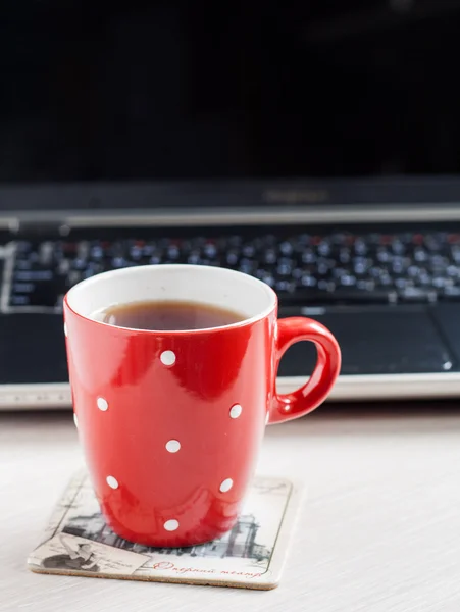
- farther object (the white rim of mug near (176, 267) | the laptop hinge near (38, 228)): The laptop hinge
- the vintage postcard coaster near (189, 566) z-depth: 48.8 cm
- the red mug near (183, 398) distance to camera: 47.9 cm
